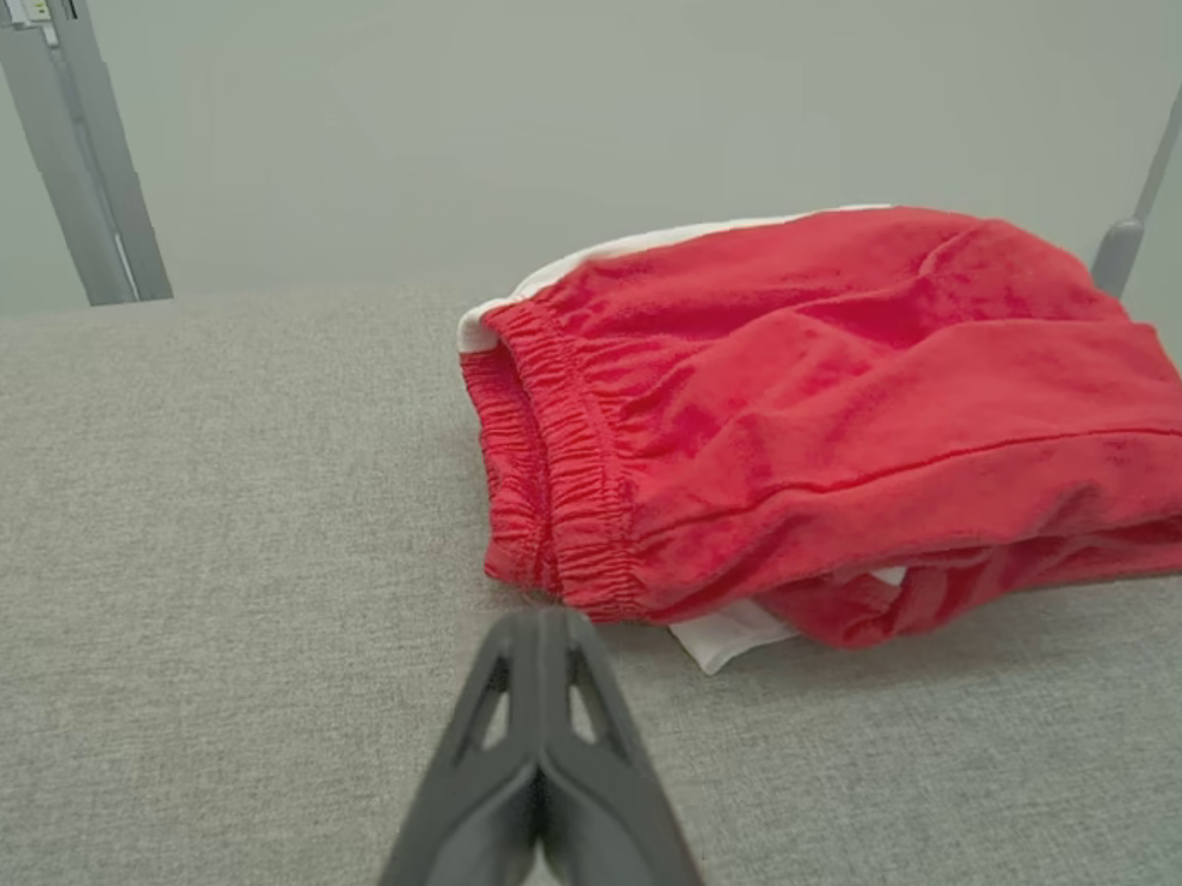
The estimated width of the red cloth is 6.7 inches.
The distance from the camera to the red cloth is 7.9 inches.
